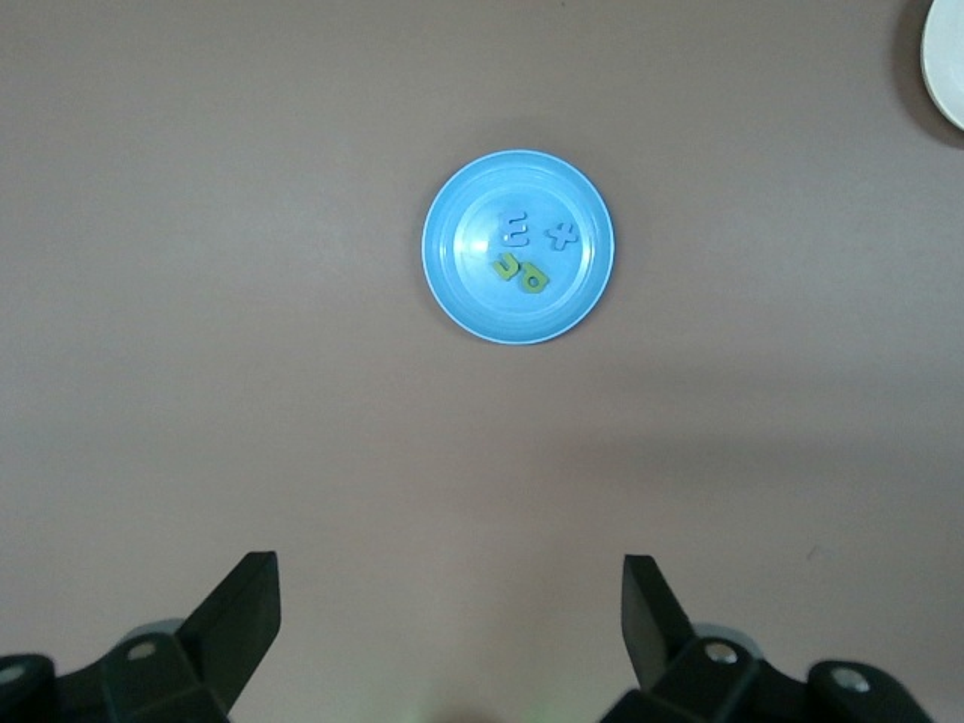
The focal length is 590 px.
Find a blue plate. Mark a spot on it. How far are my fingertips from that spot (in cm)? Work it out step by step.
Where the fingertips would meet: pixel (450, 588), depth: about 16.4 cm
Blue plate: pixel (517, 240), depth: about 62.4 cm
Ahead = object depth - fingertip depth = 62.4 - 16.4 = 46.0 cm
Right of the fingertips: about 4.3 cm
Down from the fingertips: about -19.9 cm
Total distance = sqrt(ahead^2 + right^2 + down^2) = sqrt(46.0^2 + 4.3^2 + (-19.9)^2) = 50.3 cm
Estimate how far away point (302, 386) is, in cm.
66.2
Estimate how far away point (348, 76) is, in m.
0.614
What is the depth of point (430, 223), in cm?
60.9
